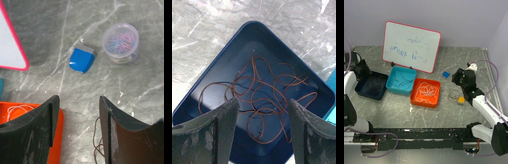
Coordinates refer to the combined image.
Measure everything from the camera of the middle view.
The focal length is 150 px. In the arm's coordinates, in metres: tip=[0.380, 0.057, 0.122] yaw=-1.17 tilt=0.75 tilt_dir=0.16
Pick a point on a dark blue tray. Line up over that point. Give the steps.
Dark blue tray: at (210, 82)
Spot straight below the gripper: (251, 82)
Gap right in the picture ≈ -0.069 m
Gap up in the picture ≈ 0.003 m
Picture right, in the arm's axes = (cos(yaw), sin(yaw)) = (cos(-1.17), sin(-1.17)) = (0.390, -0.921)
Picture up, in the arm's axes = (-sin(yaw), cos(yaw)) = (0.921, 0.390)
Move = gap right × picture right + gap up × picture up = -0.069 × (0.390, -0.921) + 0.003 × (0.921, 0.390) = (-0.024, 0.065) m
Target = tip + move = (0.380, 0.057) + (-0.024, 0.065) = (0.356, 0.122) m
Length of the move = √((-0.024)² + 0.065²) = 0.069 m
Lined up before moving (within 0.02 m)? 0.069 ≥ 0.02, so no
